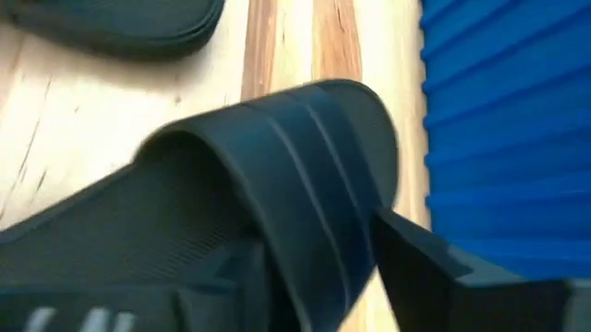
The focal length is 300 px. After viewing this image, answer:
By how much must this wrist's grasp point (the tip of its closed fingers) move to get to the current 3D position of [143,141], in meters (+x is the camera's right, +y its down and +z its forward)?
(-0.078, -0.030, 0.020)

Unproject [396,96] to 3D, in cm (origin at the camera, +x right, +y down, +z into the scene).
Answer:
(7.5, -5.5, 23.3)

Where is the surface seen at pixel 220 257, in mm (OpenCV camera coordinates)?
(-18, 20, 67)

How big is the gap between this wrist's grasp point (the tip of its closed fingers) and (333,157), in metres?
0.022

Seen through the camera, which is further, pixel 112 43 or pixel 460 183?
pixel 460 183

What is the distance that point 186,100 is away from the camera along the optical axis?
0.143m

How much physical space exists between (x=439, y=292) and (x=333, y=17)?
0.199 meters

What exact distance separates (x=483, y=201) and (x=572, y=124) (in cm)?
6.0

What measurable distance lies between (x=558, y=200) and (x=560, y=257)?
0.094 ft

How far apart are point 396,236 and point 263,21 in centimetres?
14.9

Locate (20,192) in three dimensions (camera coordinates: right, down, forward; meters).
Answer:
(-0.099, 0.009, 0.105)

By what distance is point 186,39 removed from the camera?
129 mm

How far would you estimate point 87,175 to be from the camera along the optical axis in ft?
0.383

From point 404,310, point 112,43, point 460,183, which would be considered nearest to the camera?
point 404,310

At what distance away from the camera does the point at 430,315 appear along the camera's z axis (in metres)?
0.067

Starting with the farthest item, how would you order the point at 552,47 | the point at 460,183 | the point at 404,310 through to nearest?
the point at 460,183
the point at 552,47
the point at 404,310

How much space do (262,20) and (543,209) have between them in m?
0.188

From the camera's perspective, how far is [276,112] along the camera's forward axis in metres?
0.105

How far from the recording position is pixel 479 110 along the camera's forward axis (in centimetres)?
19.9

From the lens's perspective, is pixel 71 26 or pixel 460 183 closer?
pixel 71 26

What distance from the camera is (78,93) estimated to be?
12.0 cm

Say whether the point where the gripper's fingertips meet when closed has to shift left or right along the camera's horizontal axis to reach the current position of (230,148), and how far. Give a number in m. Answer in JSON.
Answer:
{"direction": "left", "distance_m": 0.031}

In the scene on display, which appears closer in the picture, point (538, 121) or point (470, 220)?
point (538, 121)

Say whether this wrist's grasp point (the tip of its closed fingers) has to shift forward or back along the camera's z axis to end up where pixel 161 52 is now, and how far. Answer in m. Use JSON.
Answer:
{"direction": "forward", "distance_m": 0.021}

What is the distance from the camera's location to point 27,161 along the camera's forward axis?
0.108 m

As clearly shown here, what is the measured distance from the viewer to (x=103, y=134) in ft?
0.401

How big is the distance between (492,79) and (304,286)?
186 mm
